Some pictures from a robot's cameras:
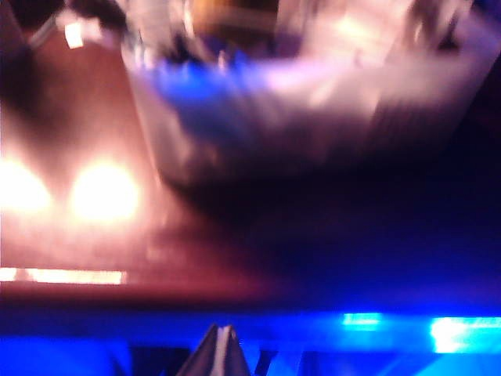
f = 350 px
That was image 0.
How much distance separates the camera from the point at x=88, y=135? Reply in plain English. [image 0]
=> I'd estimate 27.1 cm.
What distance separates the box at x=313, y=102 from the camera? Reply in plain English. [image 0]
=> Estimated at 19.9 cm.
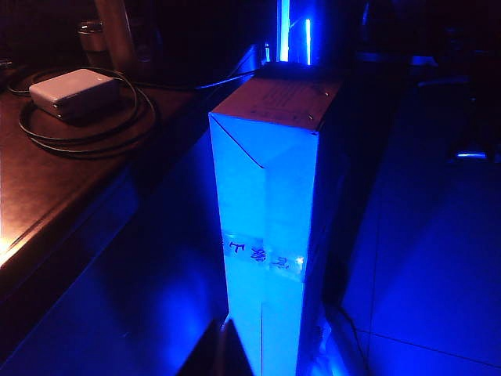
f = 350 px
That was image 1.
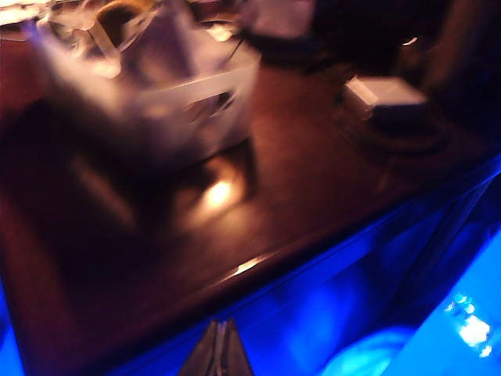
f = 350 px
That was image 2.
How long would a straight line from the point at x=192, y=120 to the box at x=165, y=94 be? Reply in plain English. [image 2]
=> That's roughly 3.9 cm.
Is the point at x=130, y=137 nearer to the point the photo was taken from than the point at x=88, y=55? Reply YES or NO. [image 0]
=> YES
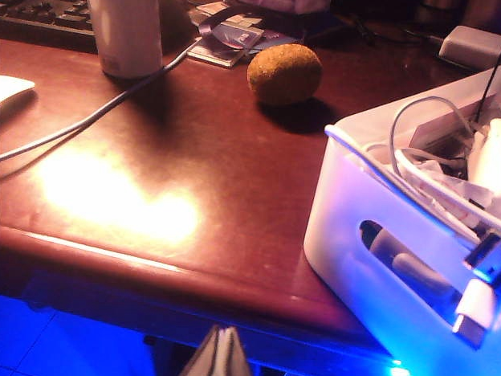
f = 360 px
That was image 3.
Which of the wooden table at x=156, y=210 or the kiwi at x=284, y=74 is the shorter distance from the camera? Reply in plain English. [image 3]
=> The wooden table is closer to the camera.
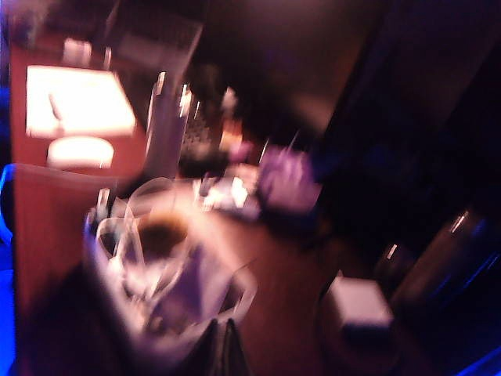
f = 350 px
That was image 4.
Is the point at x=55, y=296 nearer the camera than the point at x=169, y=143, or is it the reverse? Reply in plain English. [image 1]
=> The point at x=55, y=296 is in front.
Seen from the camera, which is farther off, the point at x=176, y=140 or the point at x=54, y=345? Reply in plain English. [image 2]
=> The point at x=176, y=140 is further away.
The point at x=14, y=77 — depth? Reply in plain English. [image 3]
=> Close to 37.6 cm.
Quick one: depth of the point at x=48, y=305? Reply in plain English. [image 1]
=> Depth: 27.5 cm.
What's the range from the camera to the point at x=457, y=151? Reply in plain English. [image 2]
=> Depth: 42.6 cm.
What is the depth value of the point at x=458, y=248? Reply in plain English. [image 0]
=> Somewhere near 21.5 cm.
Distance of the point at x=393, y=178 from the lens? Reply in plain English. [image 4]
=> Its depth is about 96.6 cm.
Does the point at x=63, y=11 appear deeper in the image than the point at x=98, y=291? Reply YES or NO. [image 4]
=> YES
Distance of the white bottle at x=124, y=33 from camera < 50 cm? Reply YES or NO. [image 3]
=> YES
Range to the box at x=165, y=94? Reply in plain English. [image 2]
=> Roughly 28.3 cm.
